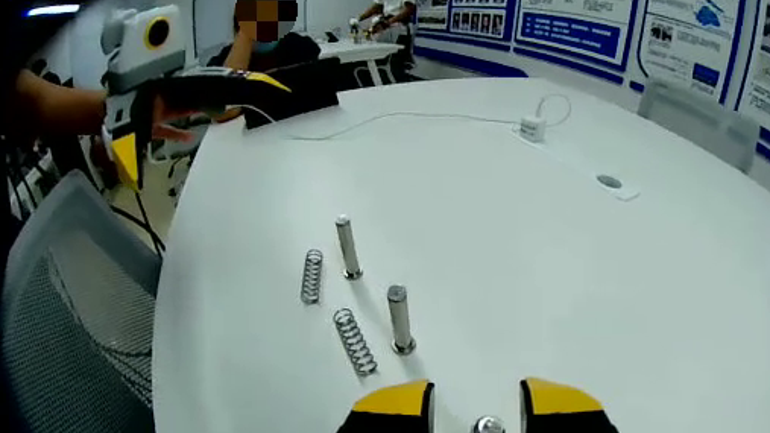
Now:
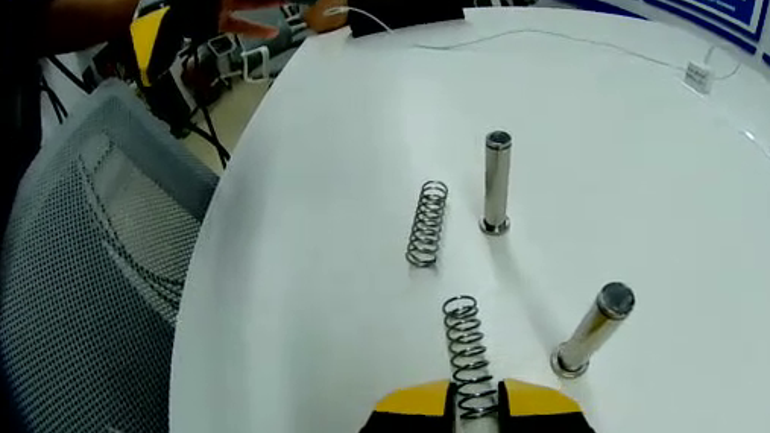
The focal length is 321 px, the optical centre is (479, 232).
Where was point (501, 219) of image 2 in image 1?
[357, 269]
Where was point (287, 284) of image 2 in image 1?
[230, 325]
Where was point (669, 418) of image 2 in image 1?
[480, 372]
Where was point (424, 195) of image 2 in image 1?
[308, 259]
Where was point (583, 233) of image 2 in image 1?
[412, 269]
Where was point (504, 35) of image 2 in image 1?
[371, 121]
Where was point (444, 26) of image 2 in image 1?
[321, 114]
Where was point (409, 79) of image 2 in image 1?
[294, 172]
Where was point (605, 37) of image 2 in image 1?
[457, 106]
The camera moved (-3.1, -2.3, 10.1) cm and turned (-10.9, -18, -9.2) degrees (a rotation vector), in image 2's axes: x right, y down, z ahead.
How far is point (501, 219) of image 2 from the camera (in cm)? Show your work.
Same point in image 1: (357, 269)
Lens distortion: too large to triangulate
Depth ~ 17.0 cm
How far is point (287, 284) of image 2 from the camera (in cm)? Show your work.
Same point in image 1: (230, 325)
Lens distortion: too large to triangulate
Depth ~ 15.0 cm
